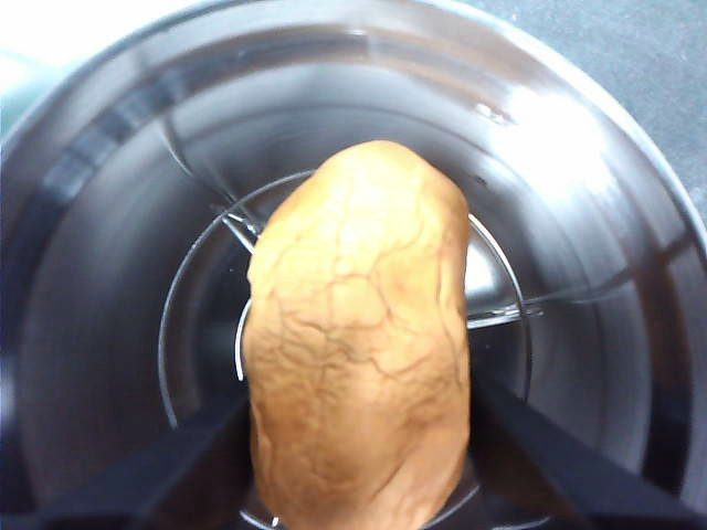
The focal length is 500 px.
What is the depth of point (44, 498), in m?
0.11
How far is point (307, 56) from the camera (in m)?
0.16
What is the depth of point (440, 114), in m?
0.17
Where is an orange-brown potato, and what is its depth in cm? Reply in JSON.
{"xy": [359, 354], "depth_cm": 9.1}
